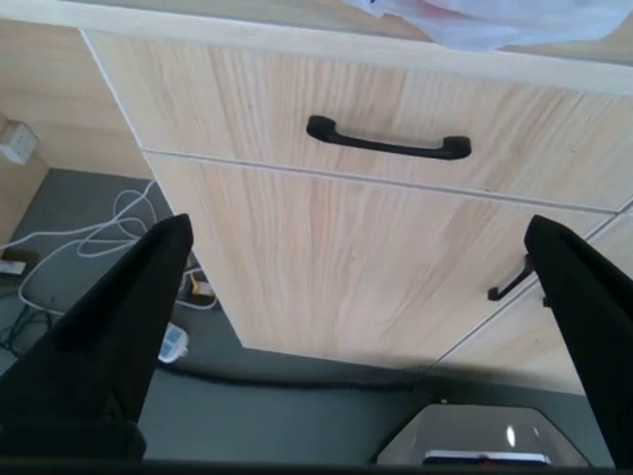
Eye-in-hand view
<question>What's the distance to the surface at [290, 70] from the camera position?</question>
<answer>The camera is separated from the surface at [290, 70] by 30.4 centimetres.</answer>
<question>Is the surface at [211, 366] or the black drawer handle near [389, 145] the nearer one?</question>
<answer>Looking at the surface at [211, 366] and the black drawer handle near [389, 145], what sits nearer the lens is the black drawer handle near [389, 145].</answer>
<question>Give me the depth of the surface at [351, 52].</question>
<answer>The estimated depth of the surface at [351, 52] from the camera is 28.4 centimetres.</answer>
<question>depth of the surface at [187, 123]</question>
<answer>As far as I can tell, the surface at [187, 123] is 36.6 centimetres from the camera.</answer>
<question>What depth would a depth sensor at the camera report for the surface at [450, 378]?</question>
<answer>From the lens, the surface at [450, 378] is about 100.6 centimetres away.</answer>
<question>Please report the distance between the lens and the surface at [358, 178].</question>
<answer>The depth of the surface at [358, 178] is 39.8 centimetres.</answer>
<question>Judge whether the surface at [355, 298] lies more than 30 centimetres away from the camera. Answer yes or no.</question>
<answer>yes</answer>
